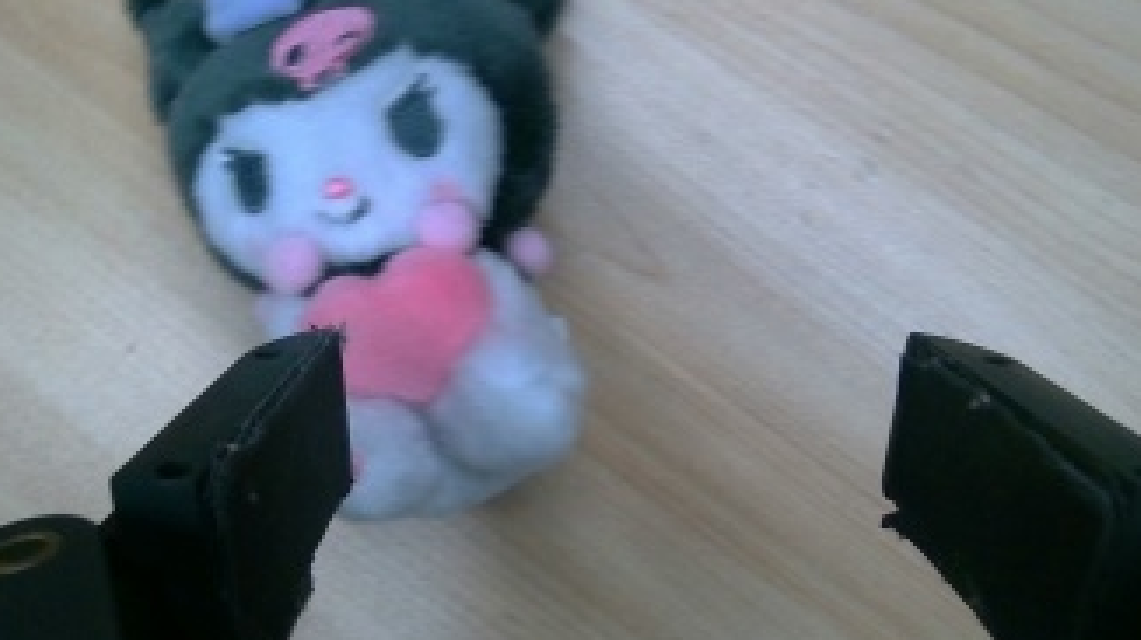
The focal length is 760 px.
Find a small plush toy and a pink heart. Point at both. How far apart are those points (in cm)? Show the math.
Small plush toy: pixel (351, 85), depth ≈ 12.6 cm
Pink heart: pixel (411, 313), depth ≈ 12.1 cm
Offset in the image plane ≈ 4.0 cm
Depth offset = 12.6 − 12.1 = 0.5 cm
Distance = √(offset in the image plane² + depth offset²) = √(4.0² + 0.5²) = 4.0 cm
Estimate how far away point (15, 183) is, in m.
0.17
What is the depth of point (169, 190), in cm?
17.3
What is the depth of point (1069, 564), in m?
0.07
